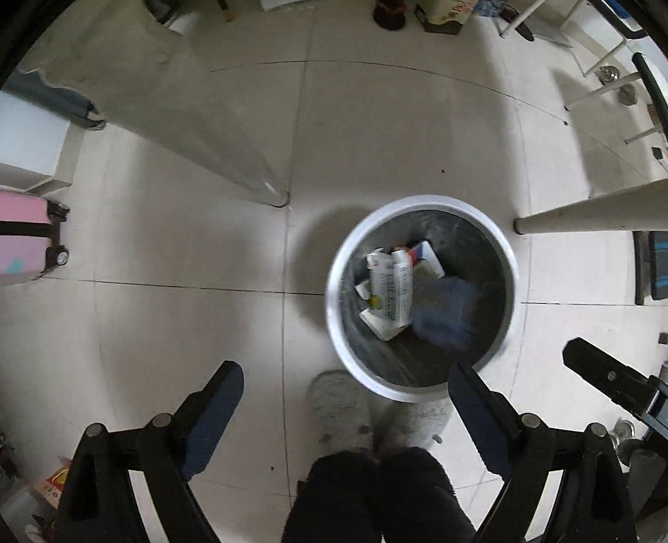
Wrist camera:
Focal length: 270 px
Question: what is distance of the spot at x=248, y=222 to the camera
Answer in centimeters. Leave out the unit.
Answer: 64.5

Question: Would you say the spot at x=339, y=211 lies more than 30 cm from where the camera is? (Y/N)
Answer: Y

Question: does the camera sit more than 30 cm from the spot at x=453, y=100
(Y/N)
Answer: Y

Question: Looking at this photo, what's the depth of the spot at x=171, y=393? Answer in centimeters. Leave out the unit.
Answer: 64.7

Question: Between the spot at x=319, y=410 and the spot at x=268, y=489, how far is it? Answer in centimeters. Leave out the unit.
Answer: 38.1

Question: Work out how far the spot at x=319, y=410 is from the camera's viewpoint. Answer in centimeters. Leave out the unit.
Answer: 61.0

